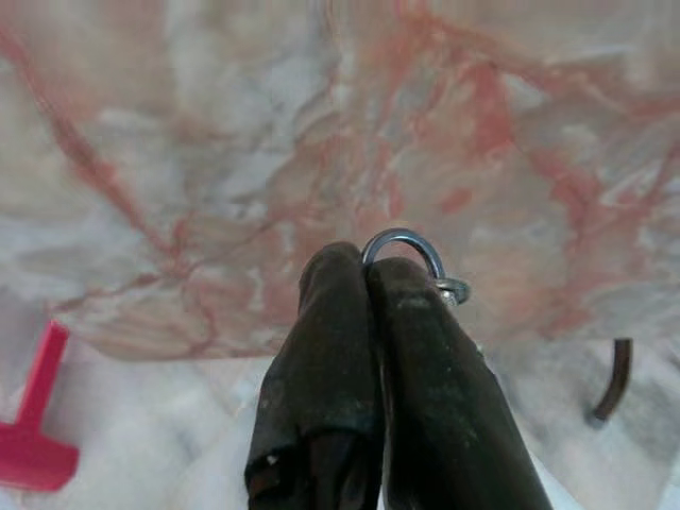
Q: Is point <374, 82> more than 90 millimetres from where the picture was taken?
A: yes
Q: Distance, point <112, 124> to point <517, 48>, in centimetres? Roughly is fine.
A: 20 centimetres
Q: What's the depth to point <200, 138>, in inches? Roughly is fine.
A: 9 inches
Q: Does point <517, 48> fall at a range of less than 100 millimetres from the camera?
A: no
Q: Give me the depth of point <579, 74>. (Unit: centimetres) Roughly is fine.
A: 21 centimetres
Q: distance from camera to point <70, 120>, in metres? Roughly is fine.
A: 0.22 metres
